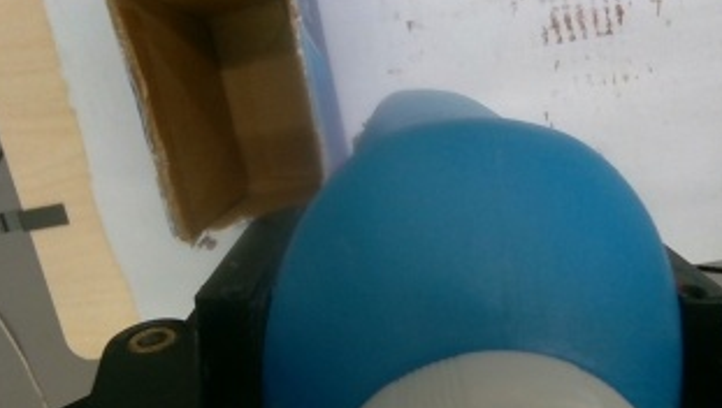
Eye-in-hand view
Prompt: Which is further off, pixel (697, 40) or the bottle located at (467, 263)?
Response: Pixel (697, 40) is more distant.

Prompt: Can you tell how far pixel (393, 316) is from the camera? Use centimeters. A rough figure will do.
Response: I'd estimate 7 cm.

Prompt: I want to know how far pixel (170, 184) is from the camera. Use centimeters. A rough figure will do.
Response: Looks like 30 cm.

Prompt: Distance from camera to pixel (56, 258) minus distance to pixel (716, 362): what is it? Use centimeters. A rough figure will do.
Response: Around 43 cm, I think.

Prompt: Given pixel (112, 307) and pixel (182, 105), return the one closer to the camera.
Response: Looks like pixel (182, 105).

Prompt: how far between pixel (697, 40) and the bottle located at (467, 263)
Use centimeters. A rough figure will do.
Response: That's roughly 46 cm.

